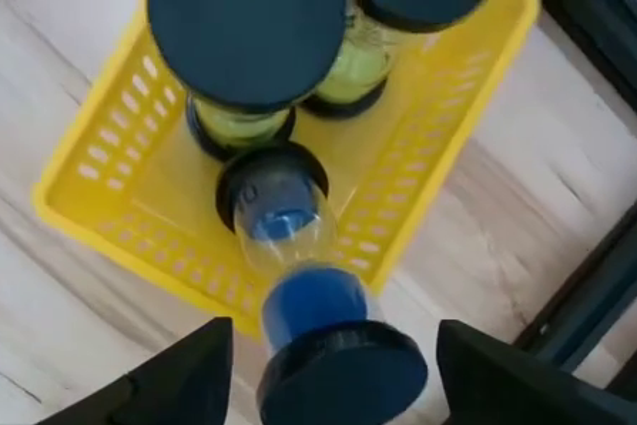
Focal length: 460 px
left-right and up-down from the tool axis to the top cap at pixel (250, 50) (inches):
0.8 left and 2.5 up
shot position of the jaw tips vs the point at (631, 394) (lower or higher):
higher
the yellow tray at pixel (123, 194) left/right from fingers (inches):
3.2 left
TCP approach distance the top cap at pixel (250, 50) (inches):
0.9
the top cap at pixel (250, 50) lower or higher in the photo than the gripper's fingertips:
higher
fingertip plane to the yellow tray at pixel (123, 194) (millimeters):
92
